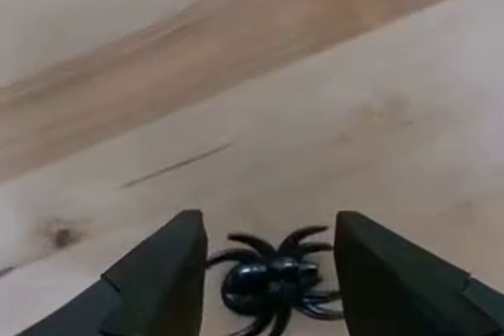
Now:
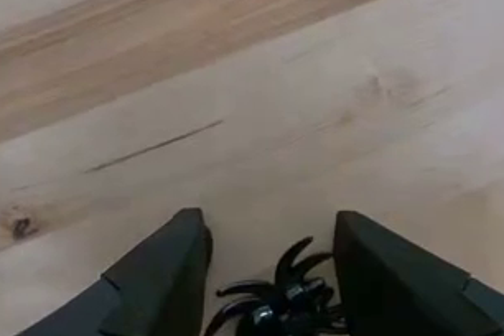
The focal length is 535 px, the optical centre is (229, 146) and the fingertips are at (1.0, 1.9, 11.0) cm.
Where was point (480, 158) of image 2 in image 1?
[475, 168]
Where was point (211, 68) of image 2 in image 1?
[223, 96]
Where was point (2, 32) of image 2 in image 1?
[41, 71]
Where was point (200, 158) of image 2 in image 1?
[215, 175]
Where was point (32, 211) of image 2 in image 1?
[71, 223]
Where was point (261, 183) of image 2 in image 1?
[270, 194]
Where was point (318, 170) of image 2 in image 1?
[321, 182]
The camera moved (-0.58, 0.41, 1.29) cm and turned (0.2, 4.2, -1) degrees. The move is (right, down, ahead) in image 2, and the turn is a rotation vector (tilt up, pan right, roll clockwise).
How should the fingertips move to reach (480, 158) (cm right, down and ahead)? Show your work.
Match in image 1: (475, 168)
Lens distortion: small
Corrected for the turn = (475, 168) rotated by (-0.2, -4.2, 1) degrees = (429, 173)
Shift in x = 429 - 480 = -51 px
Pixels from centre = 429 - 229 = 200 px
Depth = (focal length * move right - pixels from centre * move ahead) / shift = (535 * (-0.58) - 200 * 1.29) / (-51) = (-310.3 - 258) / (-51) = -568.3 / (-51) = 11.1 cm
Right of the camera = (x - centre x) * depth / focal length = (480 - 229) * 11.1 / 535 = 5.2 cm
Down from the camera = (y - centre y) * depth / focal length = (158 - 146) * 11.1 / 535 = 0.2 cm
From the fingertips = (right, down, depth) - fingertips = (5.2, 0.2, 11.1) - (1.0, 1.9, 11.0) = (4.2, -1.7, 0.1) cm
Would the fingertips close on that exact spot? maybe
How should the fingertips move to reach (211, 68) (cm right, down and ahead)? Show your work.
Match in image 1: (223, 96)
Lens distortion: small
Corrected for the turn = (223, 96) rotated by (-0.2, -4.2, 1) degrees = (185, 97)
Shift in y = 97 - 68 = 29 px
Pixels from centre = 97 - 146 = -49 px
Depth = (focal length * move down - pixels from centre * move ahead) / shift = (535 * 0.41 - (-49) * 1.29) / 29 = (219.35 - (-63.21)) / 29 = 282.56 / 29 = 9.7 cm
Right of the camera = (x - centre x) * depth / focal length = (211 - 229) * 9.7 / 535 = -0.3 cm
Down from the camera = (y - centre y) * depth / focal length = (68 - 146) * 9.7 / 535 = -1.4 cm
From the fingertips = (right, down, depth) - fingertips = (-0.3, -1.4, 9.7) - (1.0, 1.9, 11.0) = (-1.3, -3.3, -1.3) cm
Would the fingertips close on that exact spot? no
